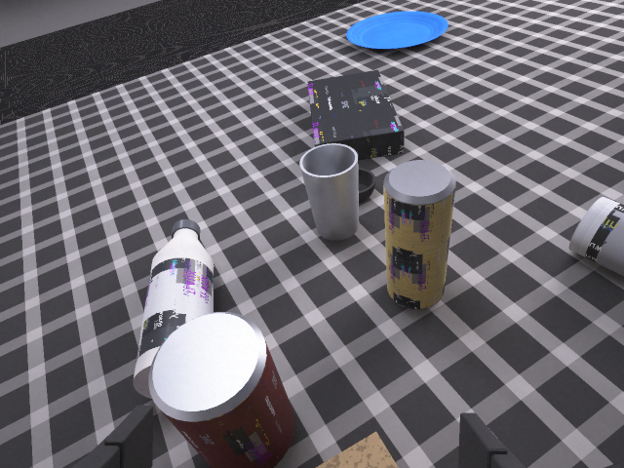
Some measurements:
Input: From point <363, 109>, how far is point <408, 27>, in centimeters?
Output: 40.3 cm
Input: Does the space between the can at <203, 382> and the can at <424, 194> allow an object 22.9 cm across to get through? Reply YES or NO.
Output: NO
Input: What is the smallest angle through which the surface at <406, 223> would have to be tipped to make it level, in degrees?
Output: 90°
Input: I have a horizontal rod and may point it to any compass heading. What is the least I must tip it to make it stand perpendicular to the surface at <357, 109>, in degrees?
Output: 90°
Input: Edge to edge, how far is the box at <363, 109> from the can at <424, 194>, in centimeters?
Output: 20.2 cm
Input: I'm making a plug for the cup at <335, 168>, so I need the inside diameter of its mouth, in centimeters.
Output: 5.4 cm
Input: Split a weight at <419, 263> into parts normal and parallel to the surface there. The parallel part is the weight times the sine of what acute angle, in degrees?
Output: 90°
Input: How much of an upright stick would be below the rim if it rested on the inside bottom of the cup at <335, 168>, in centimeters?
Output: 8.5 cm
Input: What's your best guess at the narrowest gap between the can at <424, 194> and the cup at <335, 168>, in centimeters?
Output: 6.8 cm
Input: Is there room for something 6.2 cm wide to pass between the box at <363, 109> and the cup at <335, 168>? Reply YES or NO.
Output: YES
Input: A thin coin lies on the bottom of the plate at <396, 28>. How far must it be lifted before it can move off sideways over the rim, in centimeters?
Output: 1.2 cm
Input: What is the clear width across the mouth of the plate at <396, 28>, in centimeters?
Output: 19.3 cm
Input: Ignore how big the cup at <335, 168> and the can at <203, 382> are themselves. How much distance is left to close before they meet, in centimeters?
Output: 17.3 cm
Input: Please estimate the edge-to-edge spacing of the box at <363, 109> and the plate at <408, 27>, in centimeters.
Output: 13.5 cm
